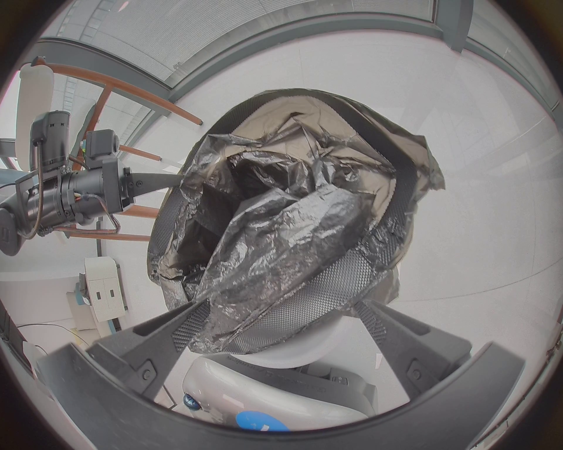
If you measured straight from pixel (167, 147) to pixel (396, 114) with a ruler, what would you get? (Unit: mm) Estimated: 966 mm.
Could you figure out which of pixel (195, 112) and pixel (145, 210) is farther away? It's pixel (195, 112).
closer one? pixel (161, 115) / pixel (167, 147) Should be pixel (167, 147).
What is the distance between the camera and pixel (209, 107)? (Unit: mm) About 514 mm.
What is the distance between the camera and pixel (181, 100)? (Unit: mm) 634 mm.
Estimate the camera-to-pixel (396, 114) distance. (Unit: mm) That's 263 mm.
